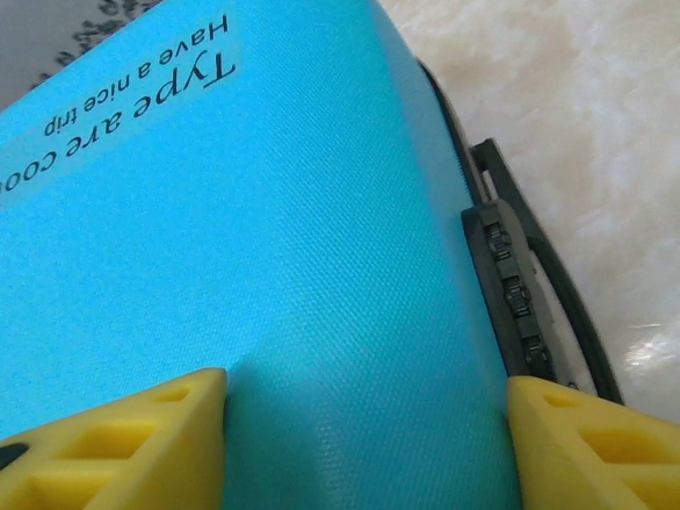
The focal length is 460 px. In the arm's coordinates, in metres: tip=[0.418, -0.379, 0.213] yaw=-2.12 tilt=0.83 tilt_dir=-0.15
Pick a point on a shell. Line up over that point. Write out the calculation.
Shell: at (290, 244)
Where the gripper would land: (367, 401)
Error right in the image: about -0.017 m
Error up in the image: about 0.034 m
Image right, in the arm's axes = (cos(yaw), sin(yaw)) = (cos(-2.12), sin(-2.12)) = (-0.522, -0.853)
Image up, in the arm's axes = (-sin(yaw), cos(yaw)) = (0.853, -0.522)
Move = error right * image right + error up * image up = -0.017 * (-0.522, -0.853) + 0.034 * (0.853, -0.522) = (0.038, -0.003) m
Target = tip + move = (0.418, -0.379) + (0.038, -0.003) = (0.456, -0.382) m
Length of the move = sqrt(0.038^2 + (-0.003)^2) = 0.038 m
Lined up before the move (within 0.02 m)? 0.038 >= 0.02, so no
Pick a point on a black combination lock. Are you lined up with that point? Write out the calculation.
Black combination lock: at (511, 291)
Where the gripper would land: (367, 401)
Error right in the image: about 0.027 m
Error up in the image: about 0.026 m
Image right, in the arm's axes = (cos(yaw), sin(yaw)) = (cos(-2.12), sin(-2.12)) = (-0.522, -0.853)
Image up, in the arm's axes = (-sin(yaw), cos(yaw)) = (0.853, -0.522)
Move = error right * image right + error up * image up = 0.027 * (-0.522, -0.853) + 0.026 * (0.853, -0.522) = (0.008, -0.037) m
Target = tip + move = (0.418, -0.379) + (0.008, -0.037) = (0.426, -0.416) m
Length of the move = sqrt(0.008^2 + (-0.037)^2) = 0.038 m
Lined up (within 0.02 m)? 0.038 >= 0.02, so no
